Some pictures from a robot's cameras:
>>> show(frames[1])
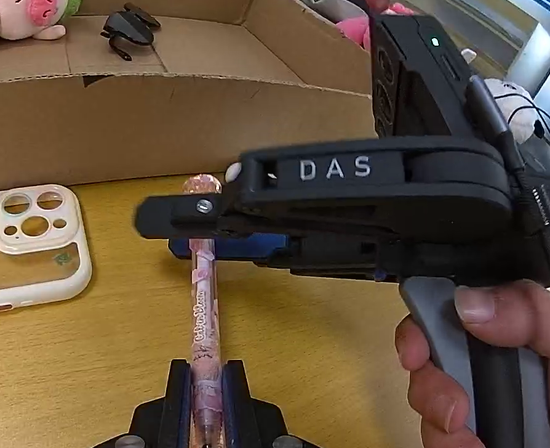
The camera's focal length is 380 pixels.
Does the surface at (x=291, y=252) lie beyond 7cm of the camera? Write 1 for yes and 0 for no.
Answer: 1
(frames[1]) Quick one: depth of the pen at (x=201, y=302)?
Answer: 14.0cm.
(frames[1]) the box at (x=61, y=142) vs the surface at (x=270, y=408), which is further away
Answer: The box at (x=61, y=142).
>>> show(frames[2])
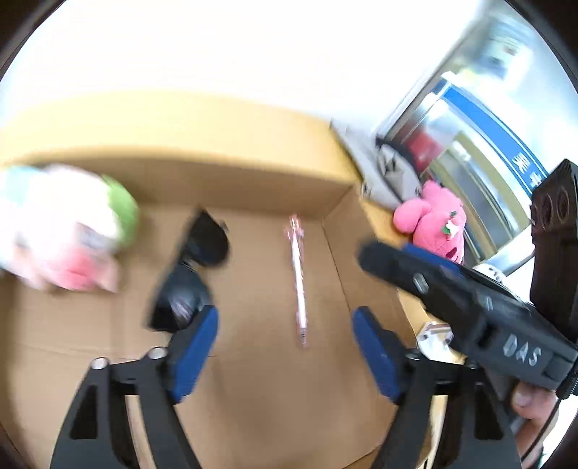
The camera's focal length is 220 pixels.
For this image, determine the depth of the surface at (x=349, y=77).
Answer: 55.2cm.
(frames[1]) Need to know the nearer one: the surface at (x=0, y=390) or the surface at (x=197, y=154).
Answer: The surface at (x=0, y=390).
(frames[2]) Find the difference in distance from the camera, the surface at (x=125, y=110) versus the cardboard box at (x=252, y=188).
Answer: 5.6cm.
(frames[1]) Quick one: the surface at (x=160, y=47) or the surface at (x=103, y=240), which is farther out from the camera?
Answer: The surface at (x=160, y=47).
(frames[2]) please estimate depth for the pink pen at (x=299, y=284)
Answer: 25.3cm.
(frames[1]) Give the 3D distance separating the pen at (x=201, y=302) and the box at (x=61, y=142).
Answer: 11.4cm.
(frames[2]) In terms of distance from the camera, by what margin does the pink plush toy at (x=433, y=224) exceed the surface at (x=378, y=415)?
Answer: 16.8cm.
